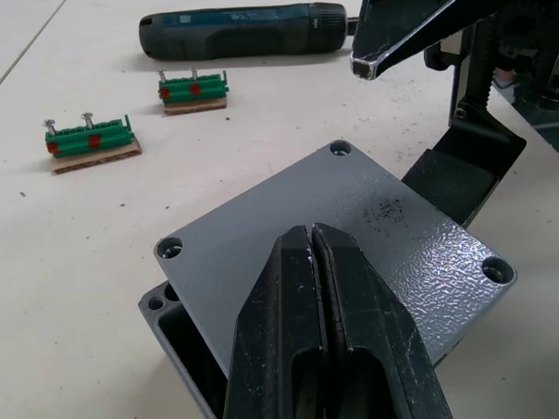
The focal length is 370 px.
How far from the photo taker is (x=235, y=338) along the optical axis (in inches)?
2.41

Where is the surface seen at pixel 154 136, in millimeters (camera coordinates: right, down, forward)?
(-81, -47, 233)

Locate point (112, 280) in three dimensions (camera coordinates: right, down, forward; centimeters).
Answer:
(-7.4, 3.2, 16.1)

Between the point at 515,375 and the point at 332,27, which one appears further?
the point at 332,27

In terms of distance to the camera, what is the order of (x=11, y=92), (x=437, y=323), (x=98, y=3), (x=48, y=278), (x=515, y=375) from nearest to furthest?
(x=437, y=323) < (x=515, y=375) < (x=48, y=278) < (x=11, y=92) < (x=98, y=3)

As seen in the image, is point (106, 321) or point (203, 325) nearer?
point (203, 325)

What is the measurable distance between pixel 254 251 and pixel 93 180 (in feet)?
0.449

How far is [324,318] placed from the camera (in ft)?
0.212

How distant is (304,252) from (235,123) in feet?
0.591

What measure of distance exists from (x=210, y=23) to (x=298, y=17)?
6.9 centimetres

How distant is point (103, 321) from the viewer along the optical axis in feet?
0.485

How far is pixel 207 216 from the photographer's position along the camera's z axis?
0.124 meters

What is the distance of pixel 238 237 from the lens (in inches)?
4.67

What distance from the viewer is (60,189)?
0.657 feet

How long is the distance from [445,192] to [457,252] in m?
0.035

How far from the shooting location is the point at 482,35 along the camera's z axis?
0.129 meters

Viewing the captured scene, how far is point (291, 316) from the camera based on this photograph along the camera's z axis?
63mm

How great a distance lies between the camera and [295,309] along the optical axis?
0.211ft

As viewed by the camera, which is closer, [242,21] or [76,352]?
[76,352]

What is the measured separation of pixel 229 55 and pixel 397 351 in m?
0.290

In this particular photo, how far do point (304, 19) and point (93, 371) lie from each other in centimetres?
27.1

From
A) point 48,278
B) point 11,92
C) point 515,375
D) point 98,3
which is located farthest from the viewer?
point 98,3

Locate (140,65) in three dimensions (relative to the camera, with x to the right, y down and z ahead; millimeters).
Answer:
(-114, -118, 295)
